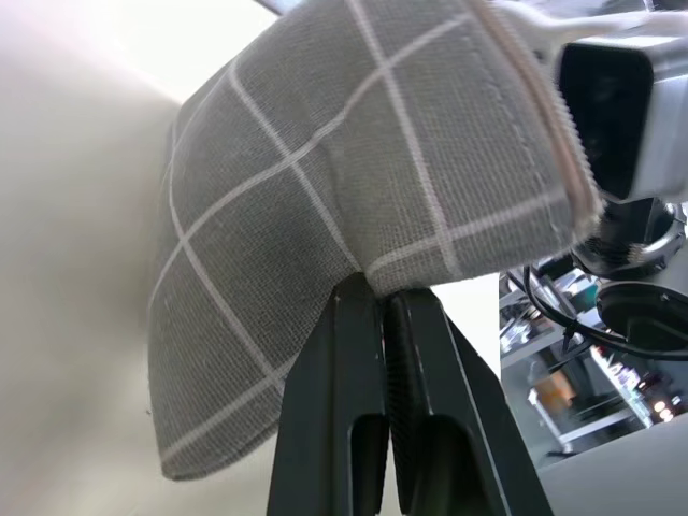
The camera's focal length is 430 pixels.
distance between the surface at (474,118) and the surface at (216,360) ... 77 mm
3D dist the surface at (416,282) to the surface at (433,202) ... 15 mm
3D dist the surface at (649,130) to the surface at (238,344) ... 128 mm
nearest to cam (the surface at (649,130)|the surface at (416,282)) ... the surface at (416,282)
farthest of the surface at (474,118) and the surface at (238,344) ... the surface at (238,344)
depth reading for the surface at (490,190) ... 77 mm
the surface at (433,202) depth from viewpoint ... 81 mm
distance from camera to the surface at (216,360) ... 100 mm
